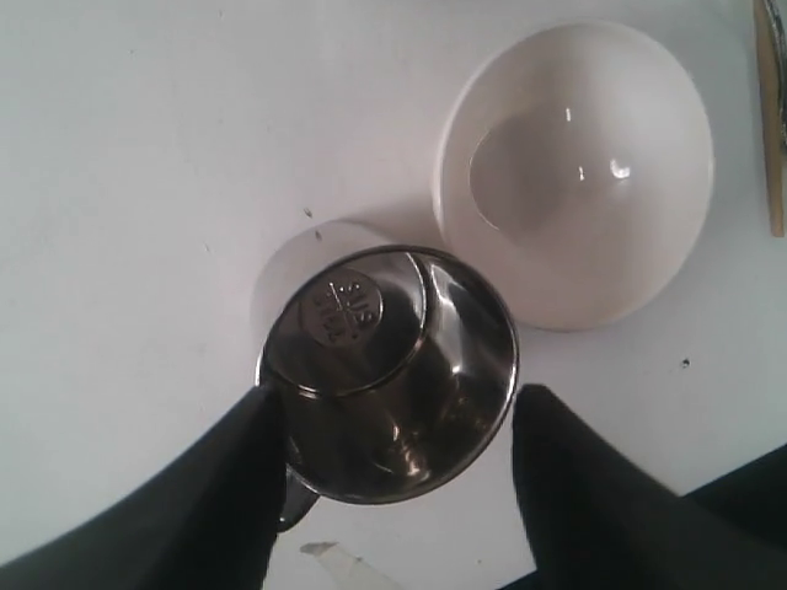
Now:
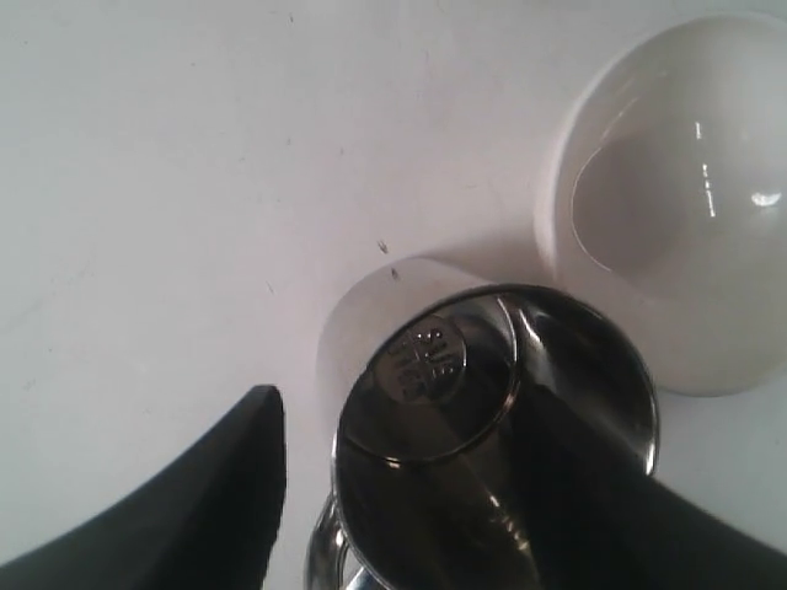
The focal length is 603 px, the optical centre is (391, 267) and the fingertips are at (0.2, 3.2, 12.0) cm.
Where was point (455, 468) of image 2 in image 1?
[367, 400]
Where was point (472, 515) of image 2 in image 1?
[374, 445]
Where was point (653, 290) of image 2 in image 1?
[533, 247]
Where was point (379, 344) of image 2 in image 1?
[294, 291]
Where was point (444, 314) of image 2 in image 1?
[358, 268]
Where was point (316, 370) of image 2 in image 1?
[251, 318]
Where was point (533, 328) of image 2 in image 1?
[436, 281]
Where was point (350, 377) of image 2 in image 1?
[272, 320]
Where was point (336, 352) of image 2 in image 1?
[264, 303]
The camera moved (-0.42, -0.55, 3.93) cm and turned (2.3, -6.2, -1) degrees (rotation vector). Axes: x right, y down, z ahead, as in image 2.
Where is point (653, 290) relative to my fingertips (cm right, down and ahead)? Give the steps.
Match in image 1: (533, 247)
Lens distortion: small
Without the rotation = (533, 247) rotated by (-2.3, 6.2, 1) degrees = (604, 274)
Parallax in x = 604 - 653 = -49 px
Pixels from centre = 604 - 391 = 213 px
Depth = (focal length * move right - pixels from centre * move ahead) / parallax = (603 * (-0.42) - 213 * 3.93) / (-49) = (-253.26 - 837.09) / (-49) = -1090.35 / (-49) = 22.3 cm
Right of the camera ≈ 9.5 cm
Down from the camera ≈ 0.8 cm
From the fingertips = (right, down, depth) - fingertips = (9.5, 0.8, 22.3) - (0.2, 3.2, 12.0) = (9.3, -2.4, 10.3) cm
Between the fingers? no
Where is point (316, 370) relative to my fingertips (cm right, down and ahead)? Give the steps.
Match in image 1: (251, 318)
Lens distortion: small
Without the rotation = (251, 318) rotated by (-2.3, 6.2, 1) degrees = (317, 339)
Parallax in y = 339 - 370 = -31 px
Pixels from centre = 339 - 267 = 72 px
Depth = (focal length * move down - pixels from centre * move ahead) / parallax = (603 * (-0.55) - 72 * 3.93) / (-31) = (-331.65 - 282.96) / (-31) = -614.61 / (-31) = 19.8 cm
Right of the camera = (x - centre x) * depth / focal length = (316 - 391) * 19.8 / 603 = -2.5 cm
Down from the camera = (y - centre y) * depth / focal length = (370 - 267) * 19.8 / 603 = 3.4 cm
From the fingertips = (right, down, depth) - fingertips = (-2.5, 3.4, 19.8) - (0.2, 3.2, 12.0) = (-2.7, 0.2, 7.8) cm
Between the fingers? no
